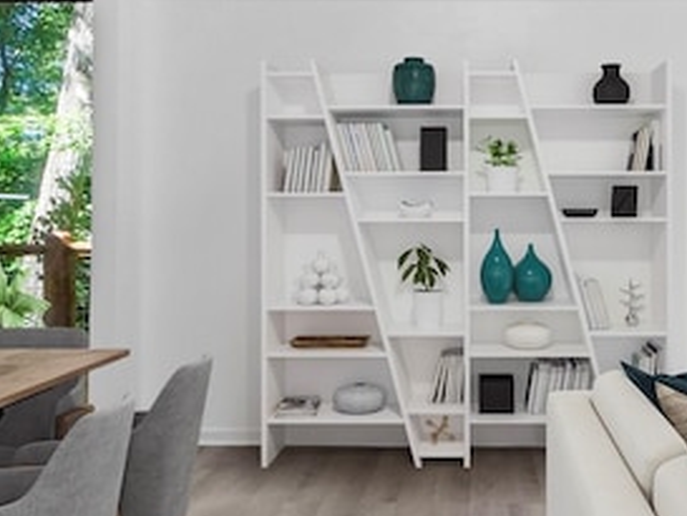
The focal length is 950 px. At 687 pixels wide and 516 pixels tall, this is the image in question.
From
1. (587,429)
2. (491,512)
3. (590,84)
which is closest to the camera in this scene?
(587,429)

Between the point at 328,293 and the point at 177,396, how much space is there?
8.05 ft

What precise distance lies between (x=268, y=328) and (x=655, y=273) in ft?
6.72

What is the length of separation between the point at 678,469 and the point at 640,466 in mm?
228

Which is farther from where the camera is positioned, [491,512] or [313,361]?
[313,361]

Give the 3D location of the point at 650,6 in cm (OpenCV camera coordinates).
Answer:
(168, -138, 499)

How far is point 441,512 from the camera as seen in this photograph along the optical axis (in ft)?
13.1

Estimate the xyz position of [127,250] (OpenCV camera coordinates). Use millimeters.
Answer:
(-1104, -47, 5171)

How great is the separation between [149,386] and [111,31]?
190 centimetres

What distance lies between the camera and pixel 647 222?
4735mm

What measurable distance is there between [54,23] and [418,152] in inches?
87.7

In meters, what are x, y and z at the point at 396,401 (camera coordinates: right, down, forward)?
(0.30, 0.77, 5.19)

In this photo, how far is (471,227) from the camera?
16.9 ft

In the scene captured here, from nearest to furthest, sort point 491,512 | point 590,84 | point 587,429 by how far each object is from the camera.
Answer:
point 587,429 < point 491,512 < point 590,84

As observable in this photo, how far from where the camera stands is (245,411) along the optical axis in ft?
17.8

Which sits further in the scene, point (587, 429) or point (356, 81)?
point (356, 81)

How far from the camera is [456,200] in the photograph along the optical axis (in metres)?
5.11

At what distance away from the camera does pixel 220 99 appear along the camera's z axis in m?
5.35

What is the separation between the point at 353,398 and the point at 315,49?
6.27 feet

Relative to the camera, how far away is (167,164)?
213 inches

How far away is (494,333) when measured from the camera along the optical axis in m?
5.08

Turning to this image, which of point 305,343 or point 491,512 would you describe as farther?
point 305,343

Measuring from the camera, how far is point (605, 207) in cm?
503
